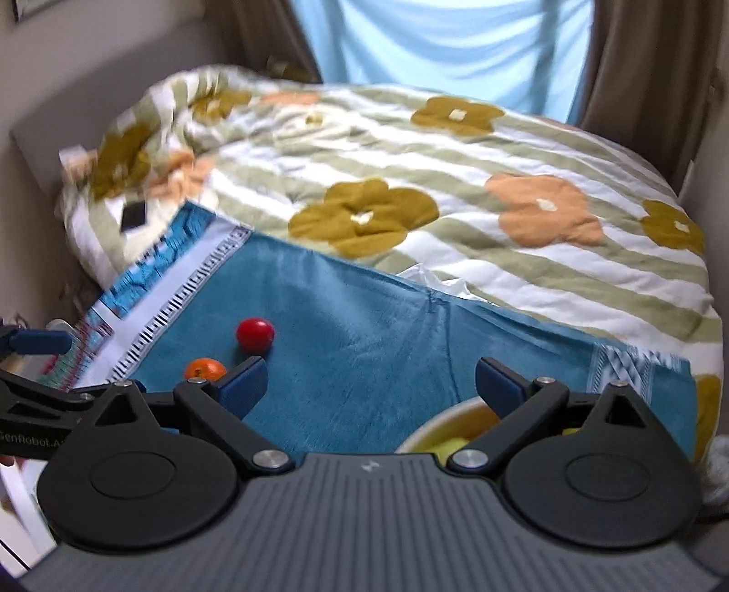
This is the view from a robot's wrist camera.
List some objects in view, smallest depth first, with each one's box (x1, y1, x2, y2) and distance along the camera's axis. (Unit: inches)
- white bowl: [396, 397, 498, 454], 8.2 in
- orange fruit: [184, 358, 227, 382], 9.6 in
- red ball: [236, 317, 275, 356], 10.8 in
- floral striped duvet: [62, 66, 722, 455], 25.1 in
- light blue curtain: [292, 0, 593, 121], 40.7 in
- brown curtain: [206, 0, 321, 82], 51.3 in

